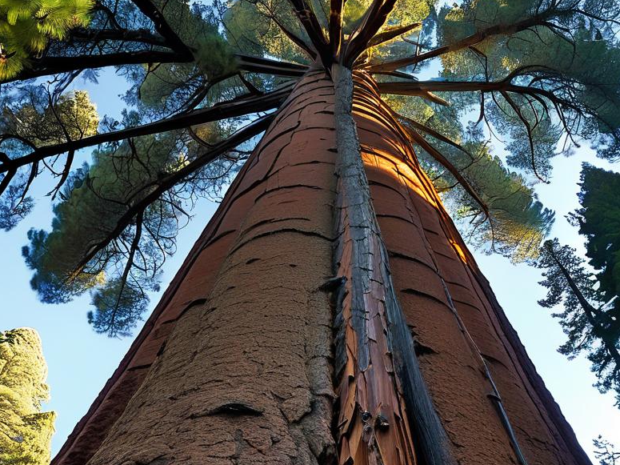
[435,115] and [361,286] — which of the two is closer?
[361,286]

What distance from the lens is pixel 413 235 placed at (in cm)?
178

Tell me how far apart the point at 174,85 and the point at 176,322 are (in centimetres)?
404

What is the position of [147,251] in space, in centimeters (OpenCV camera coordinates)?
(-193, 23, 639)

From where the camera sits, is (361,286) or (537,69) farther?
(537,69)

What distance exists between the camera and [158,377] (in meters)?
1.09

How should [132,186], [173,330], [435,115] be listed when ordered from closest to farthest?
1. [173,330]
2. [132,186]
3. [435,115]

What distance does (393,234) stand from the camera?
1.73 m

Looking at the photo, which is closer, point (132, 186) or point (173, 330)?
point (173, 330)

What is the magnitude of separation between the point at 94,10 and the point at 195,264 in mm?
2569

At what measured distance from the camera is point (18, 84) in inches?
163

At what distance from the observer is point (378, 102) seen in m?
3.86

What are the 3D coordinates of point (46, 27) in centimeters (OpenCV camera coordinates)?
(-106, -83, 216)

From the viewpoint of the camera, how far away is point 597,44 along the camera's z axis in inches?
207

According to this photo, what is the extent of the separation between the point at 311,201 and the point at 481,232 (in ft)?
18.4

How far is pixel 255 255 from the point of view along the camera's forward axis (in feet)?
4.70

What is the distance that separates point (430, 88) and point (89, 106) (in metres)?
3.35

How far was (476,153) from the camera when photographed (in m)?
6.26

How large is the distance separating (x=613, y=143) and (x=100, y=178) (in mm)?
5586

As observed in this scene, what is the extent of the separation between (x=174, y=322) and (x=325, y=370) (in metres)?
0.70

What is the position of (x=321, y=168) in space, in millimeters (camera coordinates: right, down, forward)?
(43, -240, 1973)

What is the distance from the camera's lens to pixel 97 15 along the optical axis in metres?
3.90

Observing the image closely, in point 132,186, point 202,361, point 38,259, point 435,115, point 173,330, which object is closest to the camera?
point 202,361
